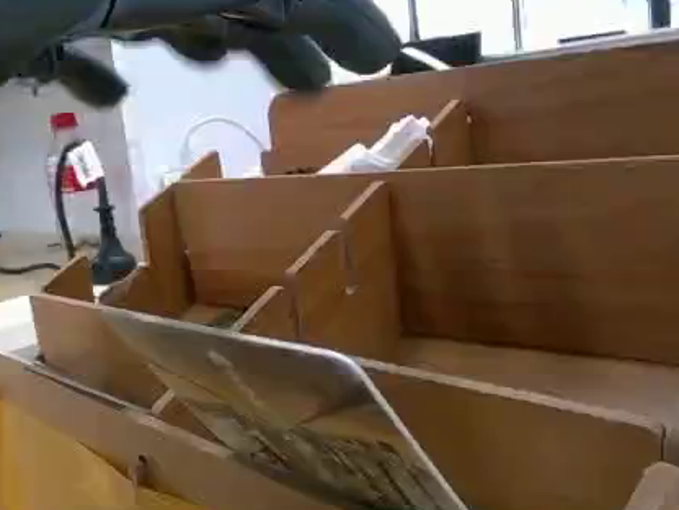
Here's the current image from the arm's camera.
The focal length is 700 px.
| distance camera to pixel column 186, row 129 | 53.9 cm |
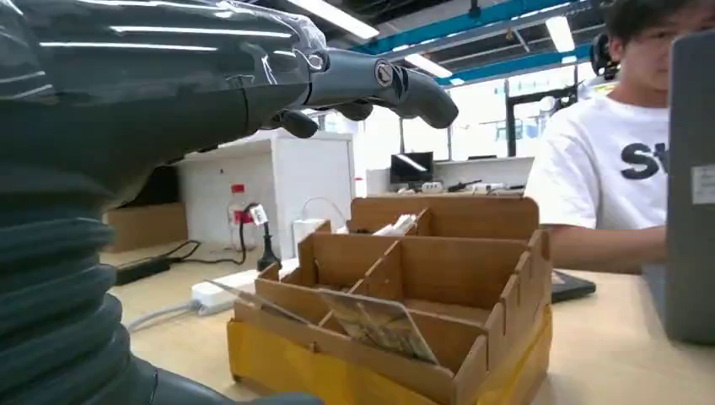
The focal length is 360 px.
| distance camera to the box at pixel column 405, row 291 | 30.7 cm |
